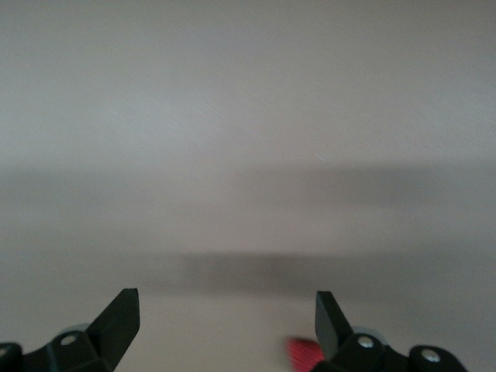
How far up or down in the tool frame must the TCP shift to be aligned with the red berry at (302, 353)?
0.076 meters down

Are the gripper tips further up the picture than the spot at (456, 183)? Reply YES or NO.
NO

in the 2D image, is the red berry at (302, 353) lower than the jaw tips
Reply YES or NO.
YES

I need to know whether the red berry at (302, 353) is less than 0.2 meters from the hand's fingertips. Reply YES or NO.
YES

